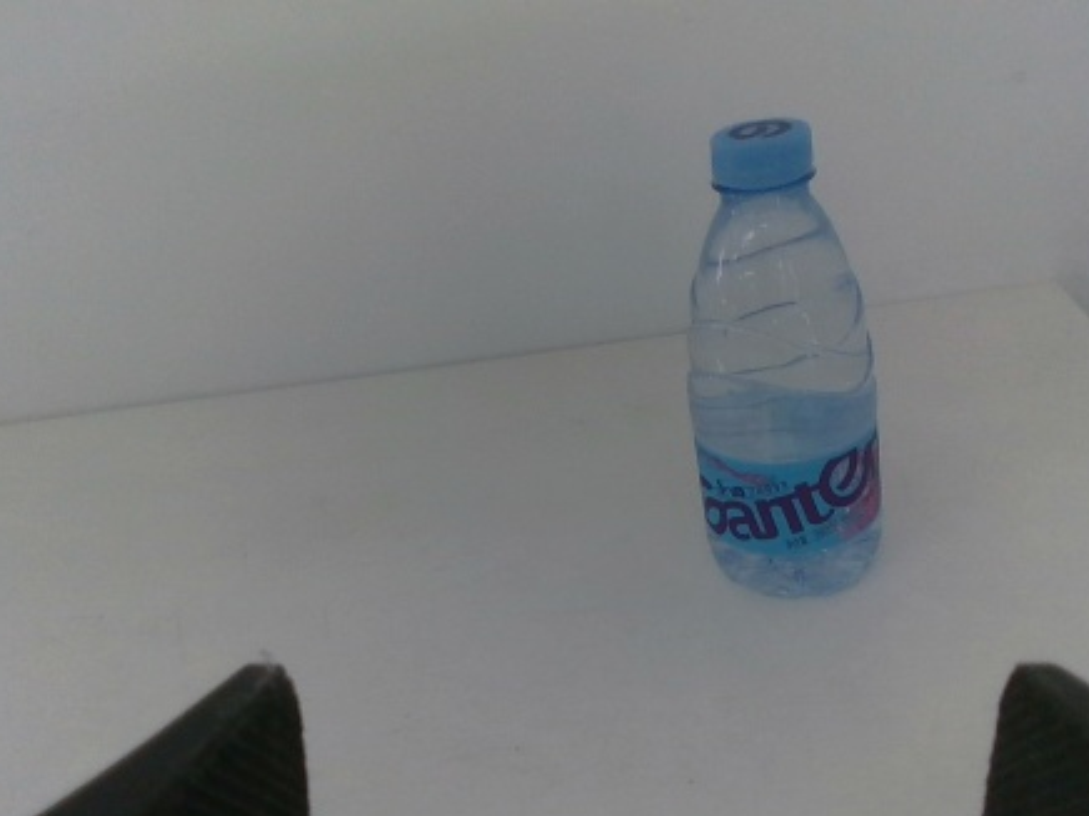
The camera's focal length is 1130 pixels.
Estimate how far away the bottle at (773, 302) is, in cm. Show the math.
Physical span ≈ 16.5 cm
Opposite edges: (757, 120), (800, 595)
Span in pixels = √((800 - 757)² + (595 - 120)²) = 477 px
Depth = focal length × physical span / span in pixels = 1130 × 16.5 / 477 = 39.1 cm
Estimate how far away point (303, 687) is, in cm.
41.1
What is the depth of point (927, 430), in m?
0.504
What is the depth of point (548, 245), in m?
0.613
